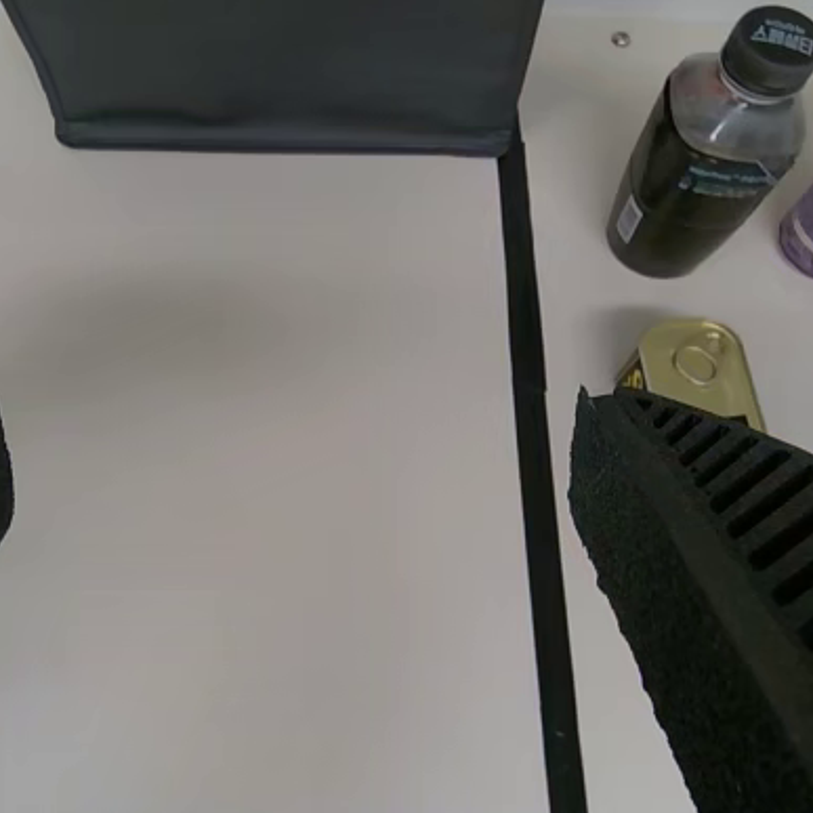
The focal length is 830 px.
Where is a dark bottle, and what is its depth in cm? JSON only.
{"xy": [723, 131], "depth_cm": 39.5}
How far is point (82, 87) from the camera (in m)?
0.499
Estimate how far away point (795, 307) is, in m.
0.499
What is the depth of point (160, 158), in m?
0.537
